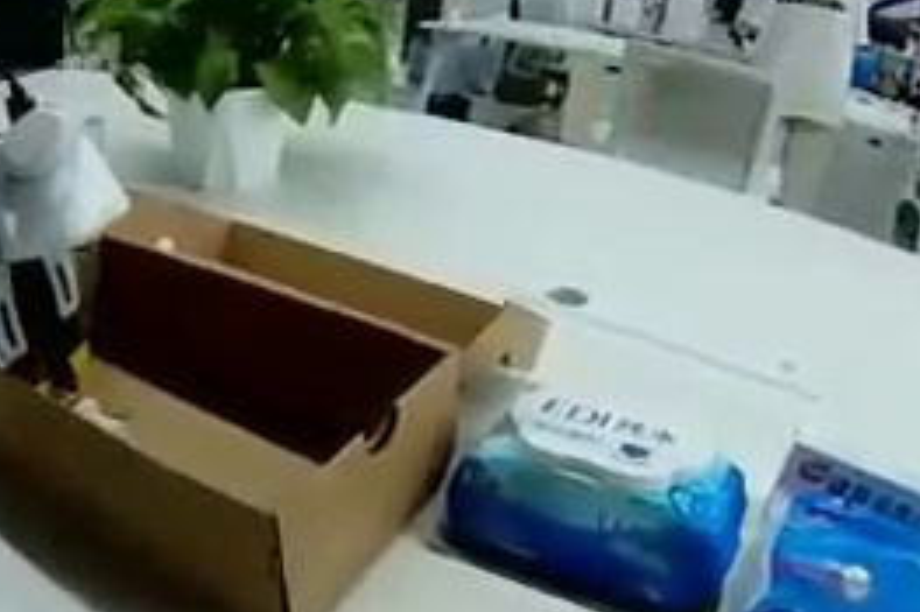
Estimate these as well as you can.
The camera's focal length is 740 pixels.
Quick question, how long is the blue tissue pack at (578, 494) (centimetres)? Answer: 14.2
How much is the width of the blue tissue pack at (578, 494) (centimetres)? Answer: 9.8
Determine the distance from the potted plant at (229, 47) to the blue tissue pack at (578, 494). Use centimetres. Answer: 61.1
